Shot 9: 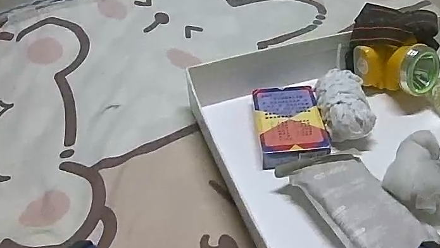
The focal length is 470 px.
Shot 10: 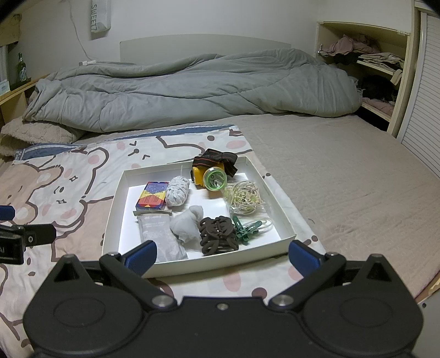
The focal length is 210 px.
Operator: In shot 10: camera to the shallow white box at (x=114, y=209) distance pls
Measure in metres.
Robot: 0.367 metres
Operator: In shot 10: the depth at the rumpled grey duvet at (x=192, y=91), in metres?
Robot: 0.796 metres
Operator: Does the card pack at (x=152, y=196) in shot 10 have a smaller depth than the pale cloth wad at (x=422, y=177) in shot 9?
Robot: no
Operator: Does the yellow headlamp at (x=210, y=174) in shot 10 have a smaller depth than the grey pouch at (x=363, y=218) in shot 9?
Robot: no
